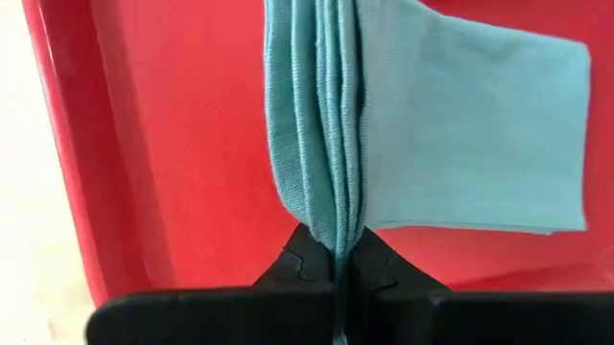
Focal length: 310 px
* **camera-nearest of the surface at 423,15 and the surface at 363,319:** surface at 363,319
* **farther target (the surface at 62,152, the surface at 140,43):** surface at 140,43
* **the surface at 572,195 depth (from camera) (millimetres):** 200
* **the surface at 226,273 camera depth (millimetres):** 194
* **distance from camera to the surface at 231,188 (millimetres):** 190
